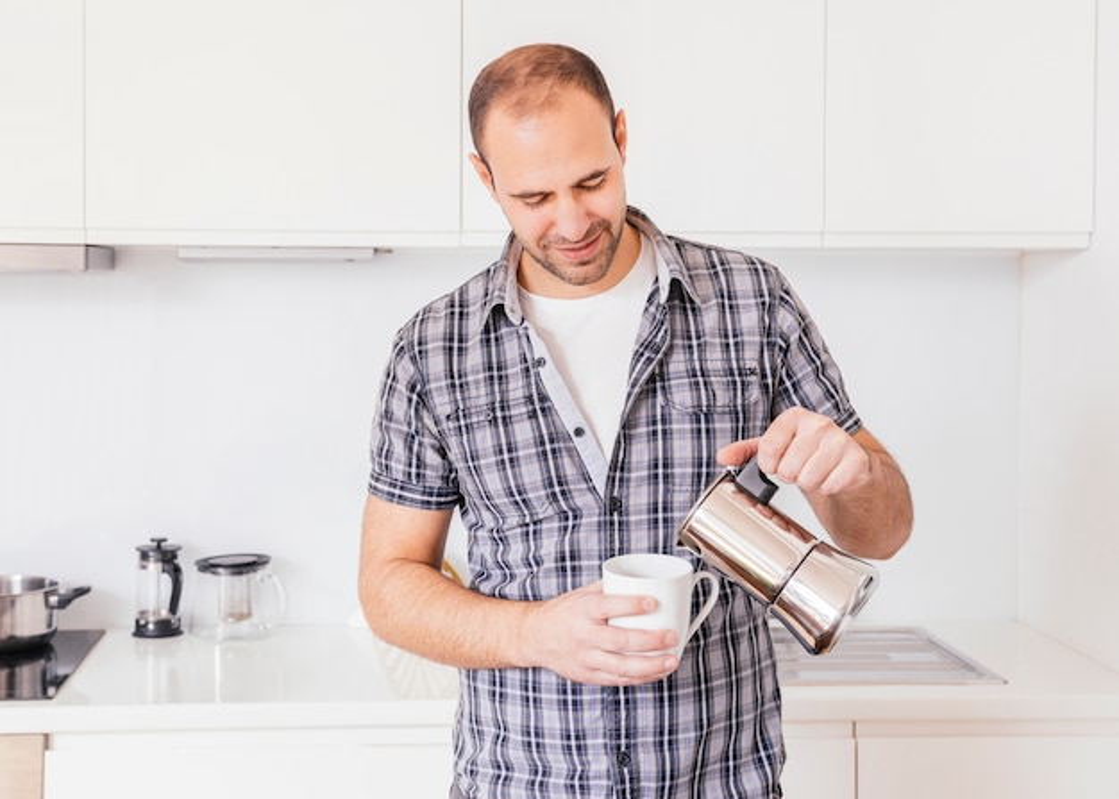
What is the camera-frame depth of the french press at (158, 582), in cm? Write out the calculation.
Opposite edges: (159, 537), (157, 638)
Real size across the view ~ 19.5 cm
Size in pixels = sqrt((159 - 157)**2 + (638 - 537)**2) = 101 px
Focal length ~ 1210 px
Depth = focal length * real size / size in pixels = 1210 * 19.5 / 101 = 233.6 cm
